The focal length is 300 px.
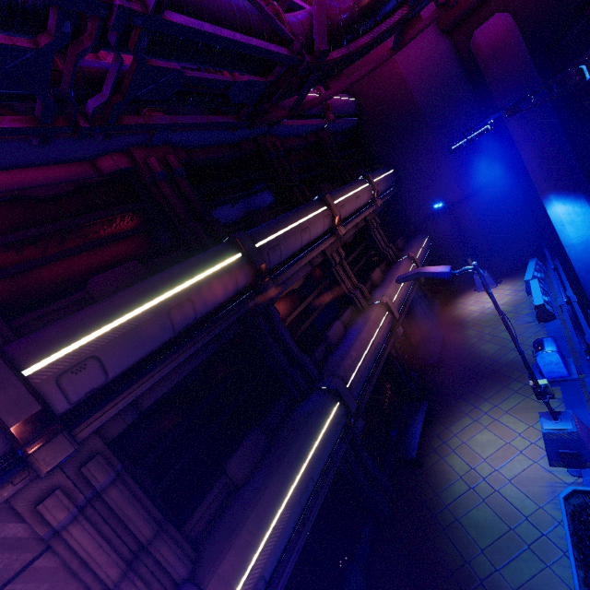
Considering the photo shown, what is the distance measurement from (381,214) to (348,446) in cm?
1367

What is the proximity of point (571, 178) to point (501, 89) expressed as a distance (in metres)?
4.86

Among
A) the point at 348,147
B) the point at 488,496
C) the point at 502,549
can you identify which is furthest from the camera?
the point at 348,147

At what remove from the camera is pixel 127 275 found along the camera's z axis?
20.0 feet

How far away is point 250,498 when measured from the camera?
587cm

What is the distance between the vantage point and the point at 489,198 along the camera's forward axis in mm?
17266

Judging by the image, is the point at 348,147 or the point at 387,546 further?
the point at 348,147

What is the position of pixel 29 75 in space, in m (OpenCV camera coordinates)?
(-3.50, -2.90, 3.90)

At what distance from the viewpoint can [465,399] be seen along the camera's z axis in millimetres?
11266

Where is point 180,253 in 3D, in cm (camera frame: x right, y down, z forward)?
(-283, -101, 727)

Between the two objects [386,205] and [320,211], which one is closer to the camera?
[320,211]

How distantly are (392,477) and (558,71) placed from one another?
62.4 feet

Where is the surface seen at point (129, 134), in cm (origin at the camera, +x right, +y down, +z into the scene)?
(-369, -359, 657)

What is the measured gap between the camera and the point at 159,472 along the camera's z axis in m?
5.69

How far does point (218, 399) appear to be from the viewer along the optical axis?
22.9 feet

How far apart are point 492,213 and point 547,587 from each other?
17024mm

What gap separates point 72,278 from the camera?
5727 mm

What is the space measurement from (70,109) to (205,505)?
752cm

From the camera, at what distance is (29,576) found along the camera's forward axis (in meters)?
4.10

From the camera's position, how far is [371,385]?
9.77 metres

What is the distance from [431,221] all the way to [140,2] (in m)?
18.1

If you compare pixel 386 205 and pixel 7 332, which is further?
pixel 386 205

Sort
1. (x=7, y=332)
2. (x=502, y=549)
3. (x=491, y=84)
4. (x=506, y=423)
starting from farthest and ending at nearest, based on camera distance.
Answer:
(x=491, y=84) → (x=506, y=423) → (x=502, y=549) → (x=7, y=332)
